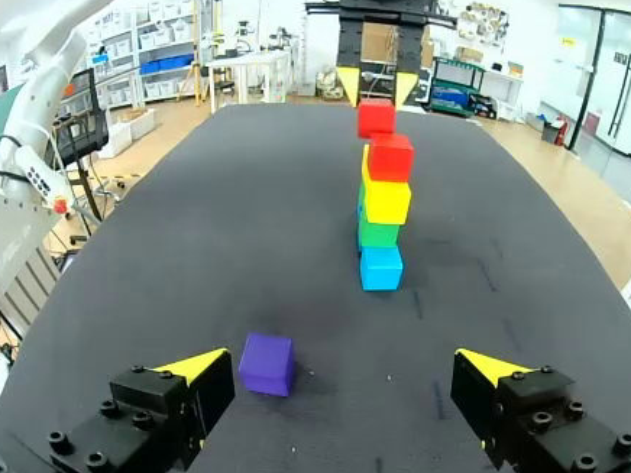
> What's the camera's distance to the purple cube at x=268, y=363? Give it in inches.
Approx. 6.9 inches
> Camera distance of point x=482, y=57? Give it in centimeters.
Approx. 353.3 centimeters
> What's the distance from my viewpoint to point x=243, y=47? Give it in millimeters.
Approx. 2173 millimeters
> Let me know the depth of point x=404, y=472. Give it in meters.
Approx. 0.141 meters
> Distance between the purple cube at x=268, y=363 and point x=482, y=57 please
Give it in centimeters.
Approx. 504.1 centimeters
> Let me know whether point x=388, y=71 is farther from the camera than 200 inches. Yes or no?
No
